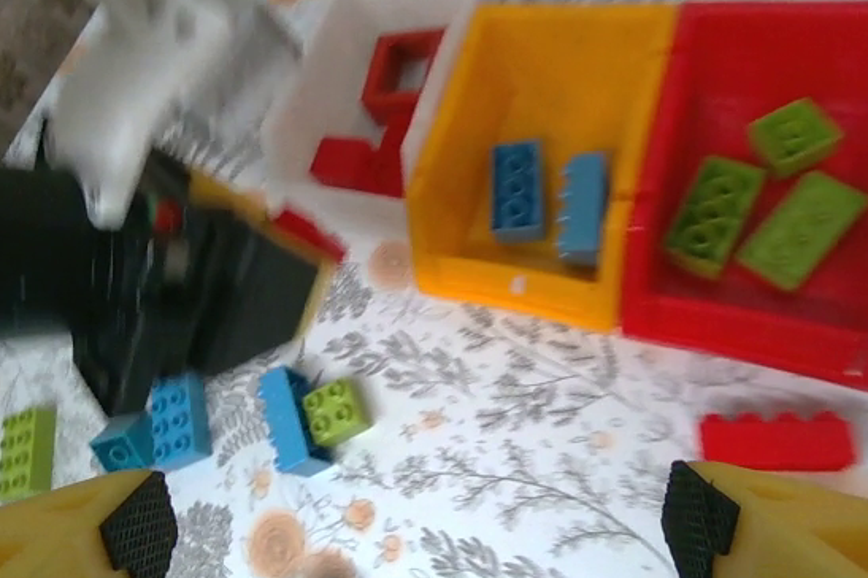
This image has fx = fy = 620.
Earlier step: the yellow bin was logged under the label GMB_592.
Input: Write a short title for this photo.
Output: Sorting toy bricks by colour
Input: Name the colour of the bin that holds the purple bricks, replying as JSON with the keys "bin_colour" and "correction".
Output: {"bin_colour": null, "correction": "No purple bricks are visible; the bricks in the bins are red, blue and green."}
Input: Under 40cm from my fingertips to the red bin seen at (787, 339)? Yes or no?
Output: Yes
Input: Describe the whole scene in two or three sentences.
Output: Toy bricks in red, blue and green lie on a white cloth with a floral and leaf pattern, some loose and some inside white, yellow and red bins. A blurry black and white device, possibly another gripper, reaches in from the left. Yellow and black gripper fingers show at the bottom corners.
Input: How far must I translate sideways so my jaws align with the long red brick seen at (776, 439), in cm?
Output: 16.7cm right
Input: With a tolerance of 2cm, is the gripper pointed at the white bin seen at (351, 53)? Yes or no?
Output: No
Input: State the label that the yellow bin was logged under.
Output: The yellow bin was logged under the label GMB_592.
